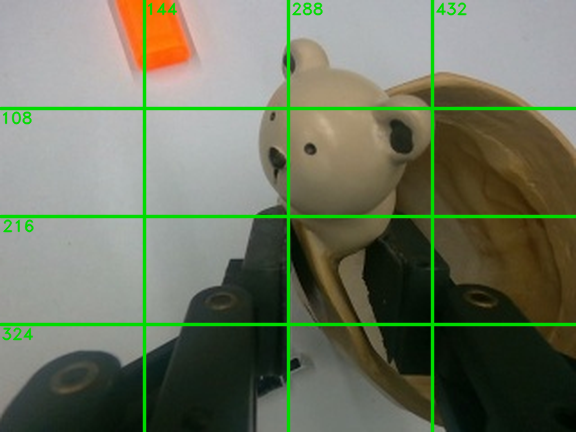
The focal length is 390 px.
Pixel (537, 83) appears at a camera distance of 19.2 cm.
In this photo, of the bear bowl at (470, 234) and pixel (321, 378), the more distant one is pixel (321, 378).
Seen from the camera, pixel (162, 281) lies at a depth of 15.5 cm.
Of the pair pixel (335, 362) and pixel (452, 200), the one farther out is pixel (335, 362).
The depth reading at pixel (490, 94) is 7.5 cm.
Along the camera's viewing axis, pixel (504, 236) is 9.8 cm out.
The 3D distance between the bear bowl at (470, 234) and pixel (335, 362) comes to 7.2 cm.
